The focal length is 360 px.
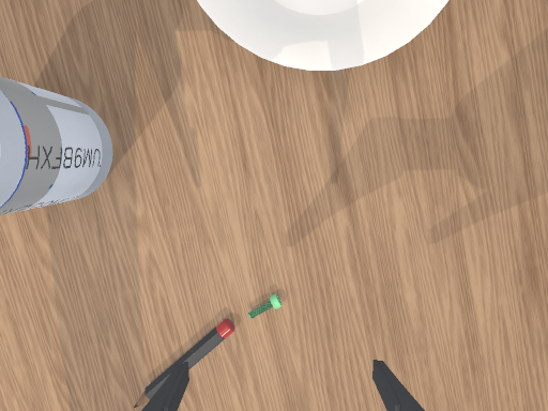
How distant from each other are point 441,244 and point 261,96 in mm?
158

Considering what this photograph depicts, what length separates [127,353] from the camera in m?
0.259

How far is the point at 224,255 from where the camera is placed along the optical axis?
24.9 centimetres

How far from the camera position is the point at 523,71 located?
23.4cm

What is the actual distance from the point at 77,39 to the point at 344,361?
28.2 centimetres

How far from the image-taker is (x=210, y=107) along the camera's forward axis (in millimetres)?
237

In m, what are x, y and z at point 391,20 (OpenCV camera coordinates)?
(0.070, -0.110, 0.216)

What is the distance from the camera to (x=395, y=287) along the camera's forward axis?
0.252m

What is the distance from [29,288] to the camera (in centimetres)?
25.3

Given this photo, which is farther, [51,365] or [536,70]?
[51,365]

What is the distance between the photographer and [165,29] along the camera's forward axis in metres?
0.231

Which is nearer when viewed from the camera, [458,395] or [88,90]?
[88,90]

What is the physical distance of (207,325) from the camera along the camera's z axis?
0.256 metres

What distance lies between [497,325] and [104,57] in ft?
1.060

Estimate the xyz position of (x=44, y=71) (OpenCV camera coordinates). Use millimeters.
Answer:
(-149, -87, 234)

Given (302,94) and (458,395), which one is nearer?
(302,94)

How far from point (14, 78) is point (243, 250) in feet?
0.613
